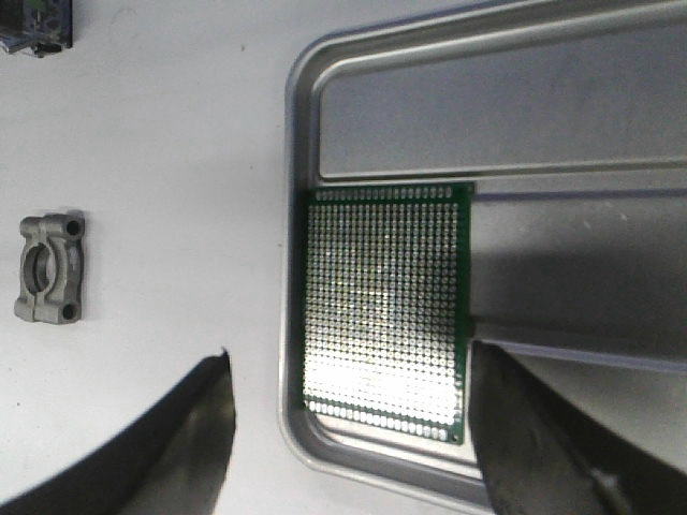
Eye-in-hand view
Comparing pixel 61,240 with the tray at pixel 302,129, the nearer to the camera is the tray at pixel 302,129.
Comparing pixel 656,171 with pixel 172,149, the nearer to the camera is pixel 656,171.
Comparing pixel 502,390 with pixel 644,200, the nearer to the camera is pixel 502,390.
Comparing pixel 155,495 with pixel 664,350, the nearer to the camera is pixel 155,495.
